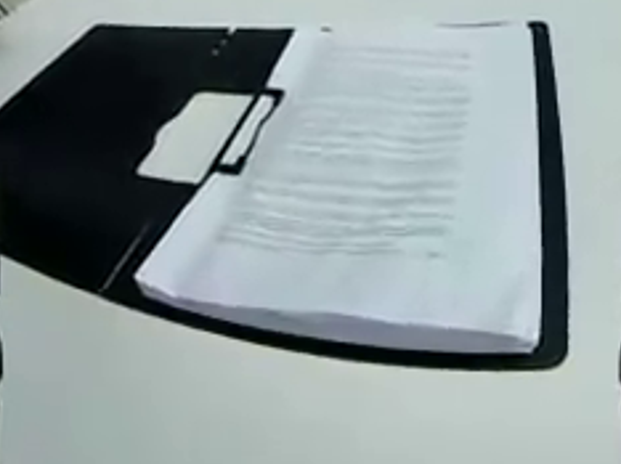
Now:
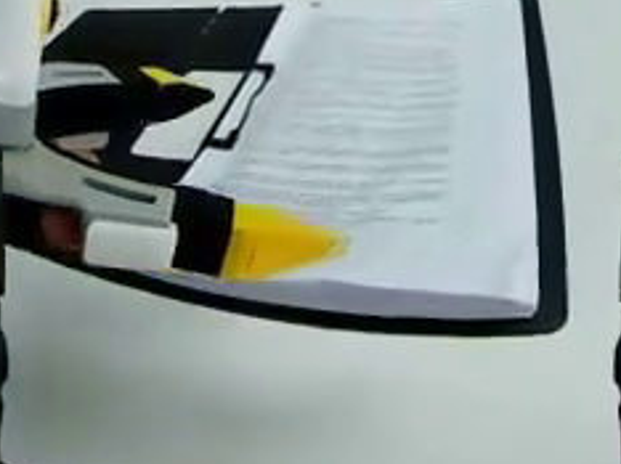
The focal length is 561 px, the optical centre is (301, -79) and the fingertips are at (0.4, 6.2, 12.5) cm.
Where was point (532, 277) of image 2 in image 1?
[534, 312]
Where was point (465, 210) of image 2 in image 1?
[470, 245]
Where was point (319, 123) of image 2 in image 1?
[328, 152]
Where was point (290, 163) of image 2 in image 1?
[298, 192]
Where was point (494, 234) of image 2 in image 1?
[498, 270]
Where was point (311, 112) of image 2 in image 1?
[320, 141]
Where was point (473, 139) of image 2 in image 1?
[480, 172]
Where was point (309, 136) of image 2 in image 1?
[317, 165]
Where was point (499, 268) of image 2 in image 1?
[502, 303]
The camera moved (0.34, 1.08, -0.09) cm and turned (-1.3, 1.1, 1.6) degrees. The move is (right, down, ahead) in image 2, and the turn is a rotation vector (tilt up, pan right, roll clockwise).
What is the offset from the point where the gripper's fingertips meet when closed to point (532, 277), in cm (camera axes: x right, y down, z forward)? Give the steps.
In image 1: (534, 312)
Lens distortion: too large to triangulate
Estimated depth ≈ 20.5 cm
Right of the camera ≈ 10.7 cm
Down from the camera ≈ 16.5 cm
Offset = (right, down, depth) - fingertips = (10.7, 16.5, 20.5) - (0.4, 6.2, 12.5) = (10.3, 10.3, 8.0) cm
Would closing now pinch that exact spot? no
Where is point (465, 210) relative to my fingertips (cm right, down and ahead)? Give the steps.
In image 1: (470, 245)
Lens distortion: too large to triangulate
Estimated depth ≈ 25.6 cm
Right of the camera ≈ 8.6 cm
Down from the camera ≈ 15.1 cm
Offset = (right, down, depth) - fingertips = (8.6, 15.1, 25.6) - (0.4, 6.2, 12.5) = (8.2, 8.9, 13.1) cm
Would closing now pinch that exact spot? no
